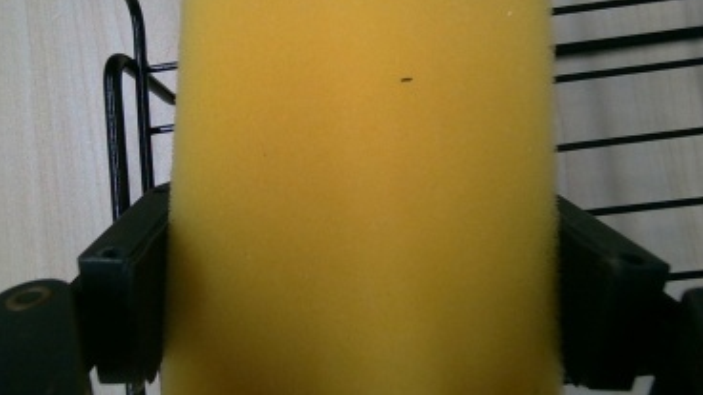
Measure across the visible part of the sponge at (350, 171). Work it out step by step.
Actual span ≈ 7.0 cm
Endpoints: (172, 171), (553, 171)
Apparent span = 553 - 172 = 381 px
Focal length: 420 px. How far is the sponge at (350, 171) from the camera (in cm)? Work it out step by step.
Distance = focal length · actual span / apparent span = 420 · 7.0 / 381 = 7.7 cm
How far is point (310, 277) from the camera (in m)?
0.072
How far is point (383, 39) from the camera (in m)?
0.072
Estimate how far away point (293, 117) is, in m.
0.072
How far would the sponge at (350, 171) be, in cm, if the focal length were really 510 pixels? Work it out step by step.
Distance = focal length · actual span / apparent span = 510 · 7.0 / 381 = 9.4 cm
